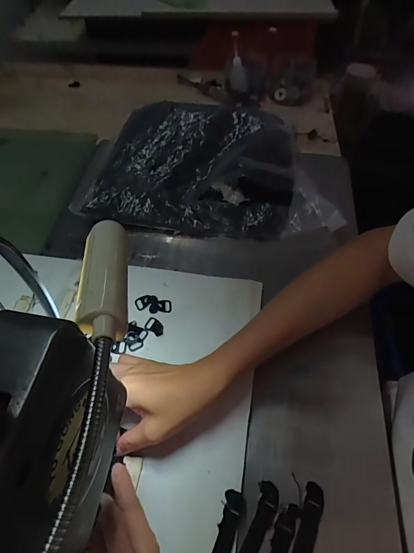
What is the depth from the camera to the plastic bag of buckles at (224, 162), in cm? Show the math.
Opposite edges: (70, 203), (346, 221)
Real span parallel to the image plane ≈ 41.5 cm
Span in pixels = sqrt((346 - 70)^2 + (221 - 203)^2) = 277 px
Focal length ≈ 340 px
Distance = focal length * real span / span in pixels = 340 * 41.5 / 277 = 50.9 cm
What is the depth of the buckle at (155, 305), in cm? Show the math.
Opposite edges: (134, 301), (171, 309)
Real span parallel to the image plane ≈ 4.4 cm
Span in pixels = sqrt((171 - 134)^2 + (309 - 301)^2) = 38 px
Distance = focal length * real span / span in pixels = 340 * 4.4 / 38 = 39.4 cm
